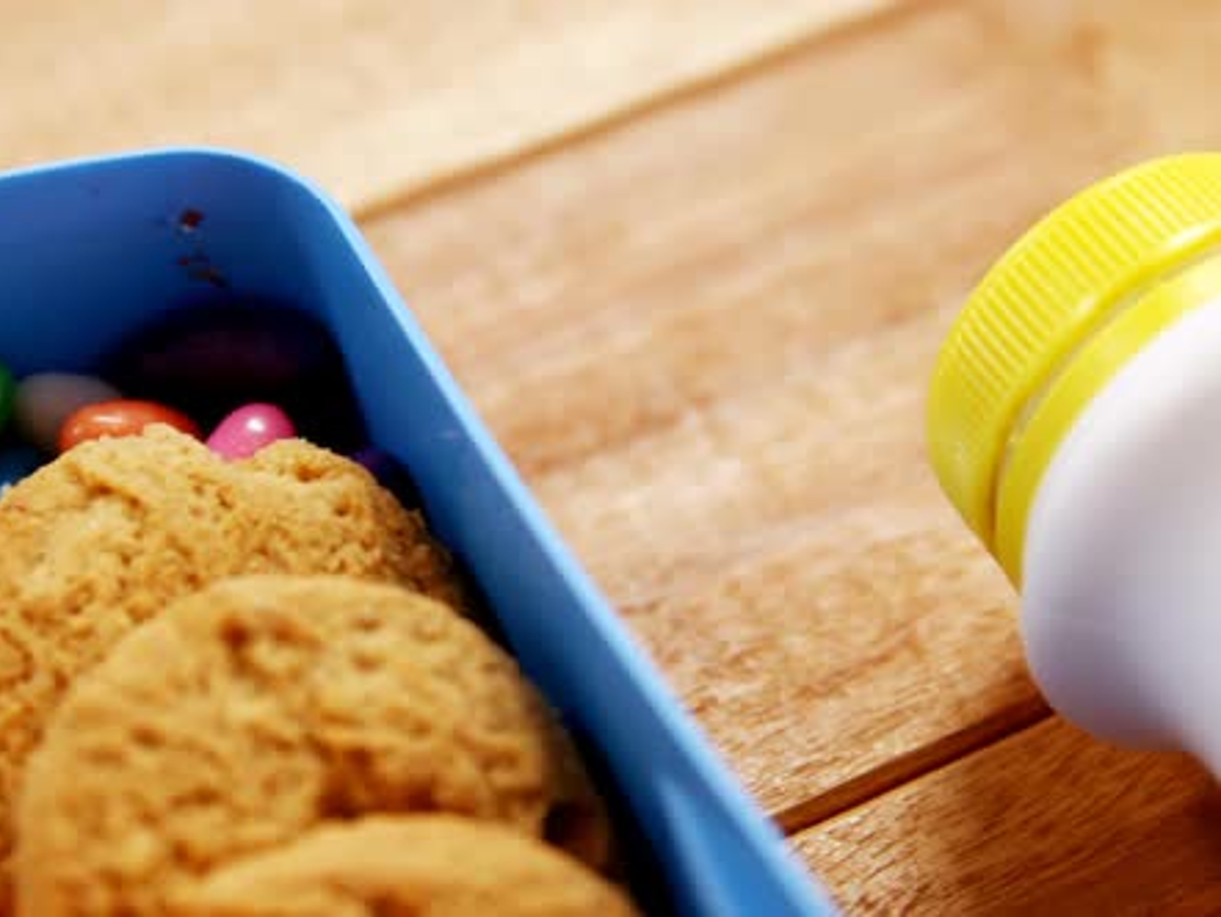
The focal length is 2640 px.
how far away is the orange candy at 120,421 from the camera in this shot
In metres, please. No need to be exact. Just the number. 0.25
